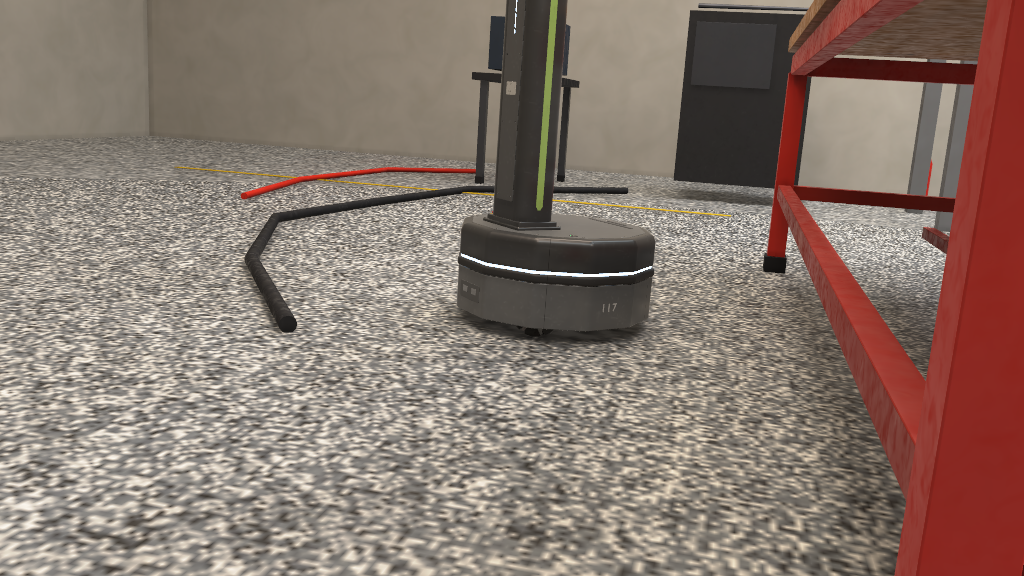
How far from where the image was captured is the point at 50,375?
1.750 metres

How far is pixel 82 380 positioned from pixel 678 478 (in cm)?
113.6

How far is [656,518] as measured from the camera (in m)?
1.302

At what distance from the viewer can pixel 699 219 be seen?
4.975 metres

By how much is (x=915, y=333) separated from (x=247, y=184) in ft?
12.807

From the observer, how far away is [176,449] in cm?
143.7

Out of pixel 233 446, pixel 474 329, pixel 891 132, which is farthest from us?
pixel 891 132

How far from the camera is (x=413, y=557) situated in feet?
3.769

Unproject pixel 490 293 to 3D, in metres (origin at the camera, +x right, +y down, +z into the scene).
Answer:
(-0.054, 0.014, 2.245)

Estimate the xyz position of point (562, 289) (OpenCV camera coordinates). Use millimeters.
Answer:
(122, 4, 2187)

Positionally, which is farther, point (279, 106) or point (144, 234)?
point (279, 106)

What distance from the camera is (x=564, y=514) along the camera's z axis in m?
1.296

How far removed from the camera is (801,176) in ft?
25.259

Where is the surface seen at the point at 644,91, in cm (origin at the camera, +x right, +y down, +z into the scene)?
(115.9, -171.8, 788.6)

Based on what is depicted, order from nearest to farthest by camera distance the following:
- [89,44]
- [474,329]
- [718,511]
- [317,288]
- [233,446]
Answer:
1. [718,511]
2. [233,446]
3. [474,329]
4. [317,288]
5. [89,44]

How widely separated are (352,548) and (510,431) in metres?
0.496

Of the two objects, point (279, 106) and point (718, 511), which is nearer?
point (718, 511)

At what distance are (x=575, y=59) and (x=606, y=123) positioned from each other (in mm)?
626

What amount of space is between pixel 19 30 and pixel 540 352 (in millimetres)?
7033

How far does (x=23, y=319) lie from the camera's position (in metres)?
2.130

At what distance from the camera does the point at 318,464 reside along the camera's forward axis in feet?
4.641

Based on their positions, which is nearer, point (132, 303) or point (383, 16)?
point (132, 303)

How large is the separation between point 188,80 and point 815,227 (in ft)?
26.551
